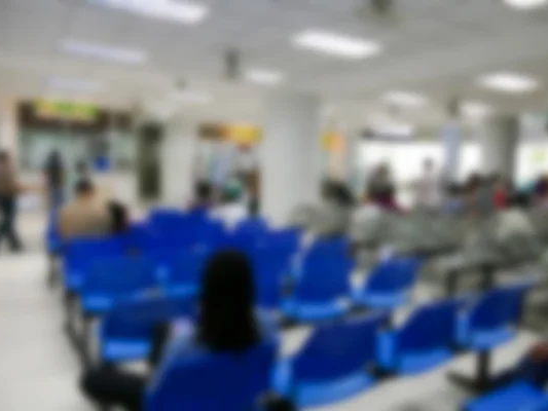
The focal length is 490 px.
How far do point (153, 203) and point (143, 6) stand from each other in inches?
455

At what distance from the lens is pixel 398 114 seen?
14.8 meters

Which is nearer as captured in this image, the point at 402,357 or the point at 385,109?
the point at 402,357

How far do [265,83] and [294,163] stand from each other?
64.0 inches

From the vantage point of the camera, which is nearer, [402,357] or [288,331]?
[402,357]

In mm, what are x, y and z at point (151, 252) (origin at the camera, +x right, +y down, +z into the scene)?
(-1203, 461, 4831)

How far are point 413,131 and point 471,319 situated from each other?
20.6 metres

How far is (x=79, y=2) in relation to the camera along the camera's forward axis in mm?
4976

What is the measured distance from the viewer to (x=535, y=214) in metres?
6.82

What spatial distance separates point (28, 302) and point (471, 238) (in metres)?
4.69

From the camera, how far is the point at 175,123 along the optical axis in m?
17.1

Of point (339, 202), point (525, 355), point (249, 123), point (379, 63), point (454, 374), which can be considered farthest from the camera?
point (249, 123)

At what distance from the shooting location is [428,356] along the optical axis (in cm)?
254

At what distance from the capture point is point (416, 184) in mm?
9980

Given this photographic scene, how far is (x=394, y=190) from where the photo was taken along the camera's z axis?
30.0ft

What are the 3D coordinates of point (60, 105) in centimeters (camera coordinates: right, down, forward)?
(-666, -313, 1538)

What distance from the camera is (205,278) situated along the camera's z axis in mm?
1759

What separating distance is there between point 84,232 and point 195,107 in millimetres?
10147

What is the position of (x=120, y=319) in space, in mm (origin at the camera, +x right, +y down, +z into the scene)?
(-759, 564, 2439)

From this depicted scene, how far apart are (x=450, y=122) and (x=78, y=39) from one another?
484 inches

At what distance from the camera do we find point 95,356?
3.55m

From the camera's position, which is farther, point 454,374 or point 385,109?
point 385,109

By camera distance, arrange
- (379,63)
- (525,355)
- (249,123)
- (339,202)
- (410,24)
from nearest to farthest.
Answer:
(525,355) → (410,24) → (379,63) → (339,202) → (249,123)
